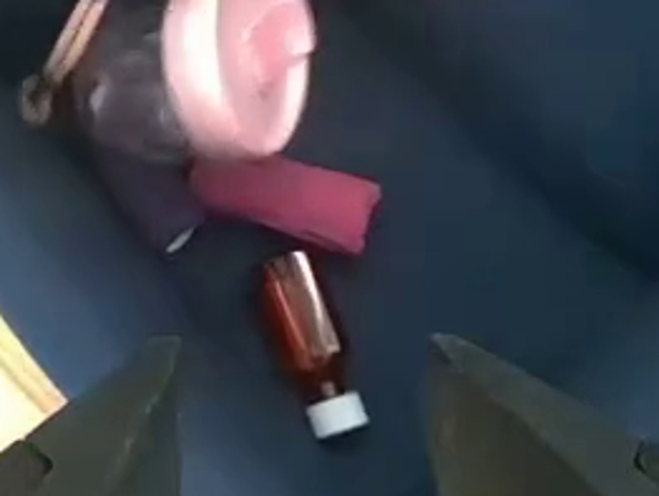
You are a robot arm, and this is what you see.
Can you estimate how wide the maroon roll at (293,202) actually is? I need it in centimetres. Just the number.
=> 4.3
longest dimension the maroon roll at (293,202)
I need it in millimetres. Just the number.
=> 108
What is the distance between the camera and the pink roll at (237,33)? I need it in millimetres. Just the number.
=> 345
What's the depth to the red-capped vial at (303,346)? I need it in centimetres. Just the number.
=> 44.4
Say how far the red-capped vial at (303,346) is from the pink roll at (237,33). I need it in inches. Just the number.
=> 7.1
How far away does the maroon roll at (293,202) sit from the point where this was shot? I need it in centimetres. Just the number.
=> 47.1
